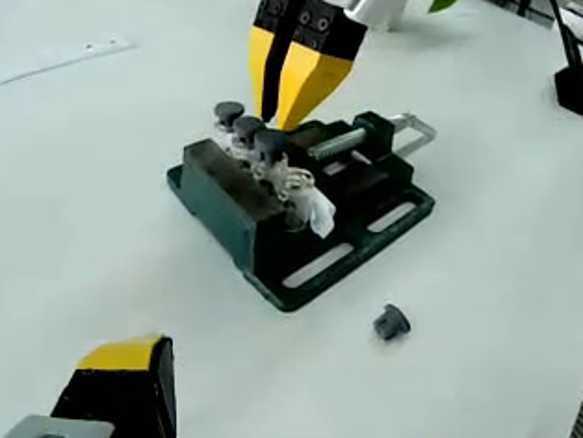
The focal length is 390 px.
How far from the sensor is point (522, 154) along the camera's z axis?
379mm

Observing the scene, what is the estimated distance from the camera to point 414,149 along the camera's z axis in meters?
0.350

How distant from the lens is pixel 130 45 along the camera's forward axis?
456 millimetres

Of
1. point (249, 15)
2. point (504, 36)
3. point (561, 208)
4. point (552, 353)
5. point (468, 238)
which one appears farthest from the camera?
point (504, 36)

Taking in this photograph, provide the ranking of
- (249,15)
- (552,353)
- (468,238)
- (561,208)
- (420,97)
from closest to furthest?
(552,353) → (468,238) → (561,208) → (420,97) → (249,15)

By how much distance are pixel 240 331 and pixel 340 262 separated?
0.074 m

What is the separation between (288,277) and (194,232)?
0.067 m

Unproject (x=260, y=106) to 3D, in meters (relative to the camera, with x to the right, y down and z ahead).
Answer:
(-0.017, -0.056, 0.192)

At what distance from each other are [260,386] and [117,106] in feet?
0.947

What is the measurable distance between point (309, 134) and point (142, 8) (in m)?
0.517

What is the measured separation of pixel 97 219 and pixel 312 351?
158mm

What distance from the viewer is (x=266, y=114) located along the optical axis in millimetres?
197

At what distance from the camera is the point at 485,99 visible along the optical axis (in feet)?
1.590

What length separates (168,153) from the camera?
298 millimetres

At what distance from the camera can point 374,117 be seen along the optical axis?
286 mm

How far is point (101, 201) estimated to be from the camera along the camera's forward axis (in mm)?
249

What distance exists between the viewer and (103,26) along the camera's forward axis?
0.504 metres

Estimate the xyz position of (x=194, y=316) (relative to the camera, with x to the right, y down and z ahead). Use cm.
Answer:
(-5.3, 5.1, 19.9)

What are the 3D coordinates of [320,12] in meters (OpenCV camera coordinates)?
(0.009, -0.089, 0.152)

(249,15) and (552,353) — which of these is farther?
(249,15)

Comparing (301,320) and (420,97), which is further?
(420,97)

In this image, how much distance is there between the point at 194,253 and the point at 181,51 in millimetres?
336
